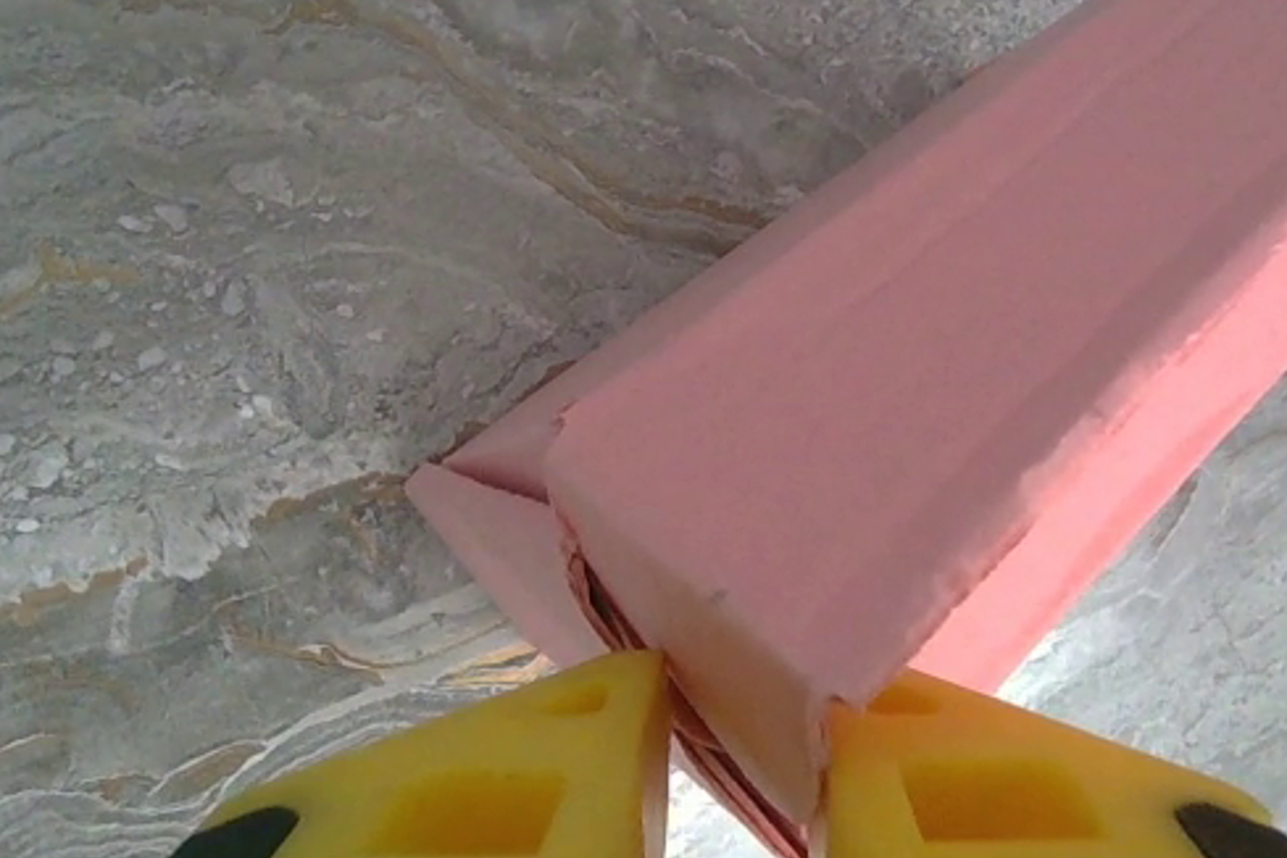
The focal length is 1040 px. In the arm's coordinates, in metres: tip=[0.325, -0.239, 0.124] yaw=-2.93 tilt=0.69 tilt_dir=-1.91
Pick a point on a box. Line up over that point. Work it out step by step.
Box: at (1022, 319)
Spot straight below the gripper: (732, 708)
Gap right in the image ≈ 0.020 m
Gap up in the image ≈ 0.034 m
Image right, in the arm's axes = (cos(yaw), sin(yaw)) = (cos(-2.93), sin(-2.93)) = (-0.978, -0.210)
Image up, in the arm's axes = (-sin(yaw), cos(yaw)) = (0.210, -0.978)
Move = gap right · image right + gap up · image up = 0.020 · (-0.978, -0.210) + 0.034 · (0.210, -0.978) = (-0.012, -0.037) m
Goal = tip + move = (0.325, -0.239) + (-0.012, -0.037) = (0.313, -0.276) m
Length of the move = √((-0.012)² + (-0.037)²) = 0.039 m
Lined up already (within 0.02 m)? 0.039 ≥ 0.02, so no
